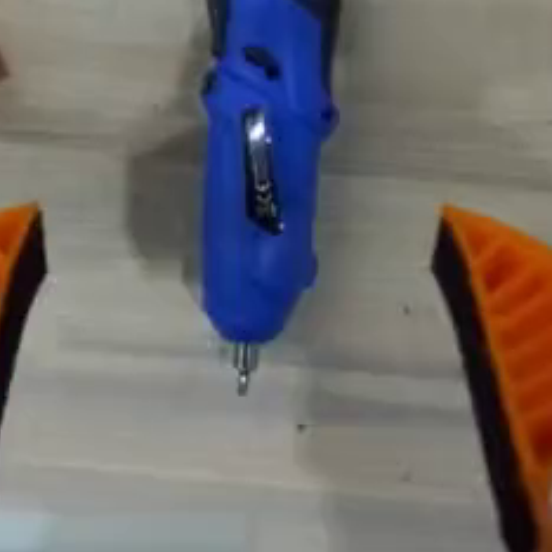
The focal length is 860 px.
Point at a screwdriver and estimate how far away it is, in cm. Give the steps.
Pixel: (265, 107)
Edge pixels: (203, 109), (335, 112)
Size in the image = sqrt((335 - 203)^2 + (112 - 109)^2) = 132 px
Real size: about 5.4 cm
Distance from the camera = focal length * real size / size in the image = 860 * 5.4 / 132 = 35.2 cm
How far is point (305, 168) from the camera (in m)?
0.348
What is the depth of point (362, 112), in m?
0.381
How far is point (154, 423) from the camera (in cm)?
39.9
